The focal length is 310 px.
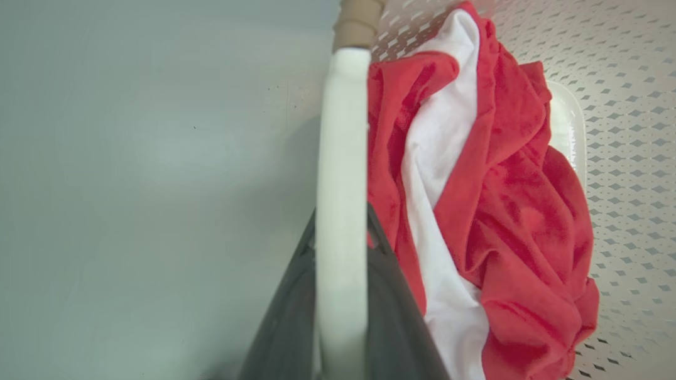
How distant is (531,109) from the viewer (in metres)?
0.147

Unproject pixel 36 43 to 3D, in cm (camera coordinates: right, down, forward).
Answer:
(-29.4, -14.3, 29.0)

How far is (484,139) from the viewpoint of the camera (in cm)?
13.3

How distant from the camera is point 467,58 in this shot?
13.4 centimetres

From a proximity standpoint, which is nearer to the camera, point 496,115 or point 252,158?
point 496,115

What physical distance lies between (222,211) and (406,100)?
280 mm

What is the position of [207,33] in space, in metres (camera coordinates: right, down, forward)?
(-0.140, -0.169, 0.334)

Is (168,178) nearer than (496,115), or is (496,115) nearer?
(496,115)

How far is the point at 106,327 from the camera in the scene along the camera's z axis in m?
0.324

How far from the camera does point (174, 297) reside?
1.121 ft

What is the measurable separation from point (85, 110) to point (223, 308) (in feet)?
0.845

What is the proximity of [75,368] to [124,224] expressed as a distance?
0.170m

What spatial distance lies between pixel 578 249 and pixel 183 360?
1.319 ft

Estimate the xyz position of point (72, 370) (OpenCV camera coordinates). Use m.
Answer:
(-0.291, 0.198, 0.318)

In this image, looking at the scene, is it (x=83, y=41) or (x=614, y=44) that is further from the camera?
(x=83, y=41)

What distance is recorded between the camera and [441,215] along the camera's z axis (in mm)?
131

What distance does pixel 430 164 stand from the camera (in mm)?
133

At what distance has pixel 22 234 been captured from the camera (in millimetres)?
300

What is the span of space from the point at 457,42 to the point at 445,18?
1.9cm

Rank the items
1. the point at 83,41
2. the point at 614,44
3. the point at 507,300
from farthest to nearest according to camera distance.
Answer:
1. the point at 83,41
2. the point at 614,44
3. the point at 507,300

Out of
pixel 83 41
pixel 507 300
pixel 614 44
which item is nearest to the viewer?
pixel 507 300

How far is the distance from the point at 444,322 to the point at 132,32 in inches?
15.22

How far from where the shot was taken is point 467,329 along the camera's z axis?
0.450 ft
